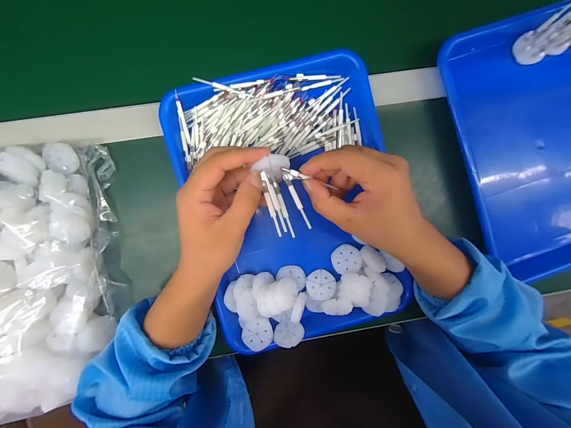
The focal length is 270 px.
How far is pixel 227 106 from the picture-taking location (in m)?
0.314

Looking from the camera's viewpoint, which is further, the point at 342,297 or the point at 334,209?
the point at 342,297

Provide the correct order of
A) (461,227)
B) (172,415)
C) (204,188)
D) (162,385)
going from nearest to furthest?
(204,188) < (162,385) < (172,415) < (461,227)

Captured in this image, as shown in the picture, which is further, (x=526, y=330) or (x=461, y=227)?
(x=461, y=227)

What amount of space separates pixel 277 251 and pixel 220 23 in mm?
656

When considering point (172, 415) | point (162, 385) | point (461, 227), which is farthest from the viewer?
point (461, 227)

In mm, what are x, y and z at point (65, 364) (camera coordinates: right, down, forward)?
(-255, 175, 310)

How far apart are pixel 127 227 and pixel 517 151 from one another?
532 mm

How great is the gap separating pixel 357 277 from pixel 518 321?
167 millimetres

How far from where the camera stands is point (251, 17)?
2.274 feet

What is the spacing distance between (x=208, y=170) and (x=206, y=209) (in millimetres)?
35

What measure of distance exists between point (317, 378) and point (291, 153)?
27.9cm

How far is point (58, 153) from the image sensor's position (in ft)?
1.017

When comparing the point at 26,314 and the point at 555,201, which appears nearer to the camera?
the point at 26,314

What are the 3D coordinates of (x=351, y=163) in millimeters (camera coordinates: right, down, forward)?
(58, -44, 234)

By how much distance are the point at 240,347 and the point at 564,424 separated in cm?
31.3

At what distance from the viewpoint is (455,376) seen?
28.8cm

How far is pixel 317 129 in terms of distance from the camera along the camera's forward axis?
335 mm

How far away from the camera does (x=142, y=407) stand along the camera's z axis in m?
0.279

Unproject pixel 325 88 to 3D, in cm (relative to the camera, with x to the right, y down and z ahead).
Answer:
(5.0, -15.7, 33.3)

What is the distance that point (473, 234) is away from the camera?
0.357 meters

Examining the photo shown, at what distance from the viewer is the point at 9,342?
0.283m

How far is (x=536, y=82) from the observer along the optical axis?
0.367 meters
